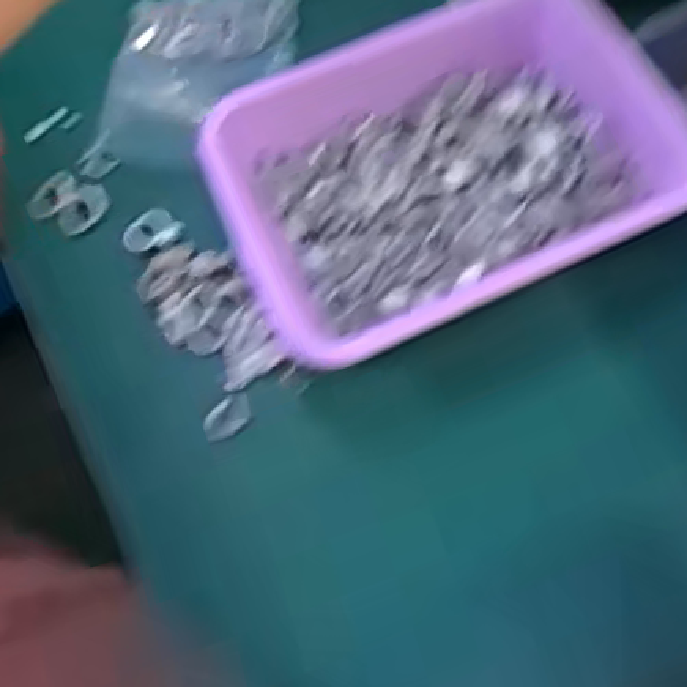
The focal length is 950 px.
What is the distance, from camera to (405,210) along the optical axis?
67.0cm

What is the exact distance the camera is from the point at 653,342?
0.615 m

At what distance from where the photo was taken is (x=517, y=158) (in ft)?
2.176

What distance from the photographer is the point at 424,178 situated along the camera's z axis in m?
0.669

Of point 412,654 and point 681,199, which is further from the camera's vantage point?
point 412,654

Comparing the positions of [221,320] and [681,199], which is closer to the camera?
[681,199]

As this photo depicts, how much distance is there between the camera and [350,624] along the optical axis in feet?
2.168

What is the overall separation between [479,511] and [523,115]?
0.282m

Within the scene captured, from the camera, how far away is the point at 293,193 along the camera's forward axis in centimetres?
69.1

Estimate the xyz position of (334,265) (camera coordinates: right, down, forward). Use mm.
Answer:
(-5, -55, 662)

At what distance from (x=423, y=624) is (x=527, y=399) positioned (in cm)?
15.8

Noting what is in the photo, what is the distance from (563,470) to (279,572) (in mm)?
197

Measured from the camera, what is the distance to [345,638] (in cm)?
66.0

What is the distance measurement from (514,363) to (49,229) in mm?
363

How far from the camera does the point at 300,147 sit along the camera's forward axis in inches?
27.12

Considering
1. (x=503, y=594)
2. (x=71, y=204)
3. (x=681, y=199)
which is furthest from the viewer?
(x=71, y=204)

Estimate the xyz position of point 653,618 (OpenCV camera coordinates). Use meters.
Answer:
(0.196, 0.170, 0.621)

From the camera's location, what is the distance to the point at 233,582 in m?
0.662

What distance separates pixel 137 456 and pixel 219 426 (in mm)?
57

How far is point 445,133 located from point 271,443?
0.248 m

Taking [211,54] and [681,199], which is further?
[211,54]

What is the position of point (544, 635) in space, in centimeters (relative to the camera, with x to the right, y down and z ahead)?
(13.1, 18.3, 64.2)

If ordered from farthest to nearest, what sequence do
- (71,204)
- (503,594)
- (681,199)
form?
(71,204) > (503,594) > (681,199)
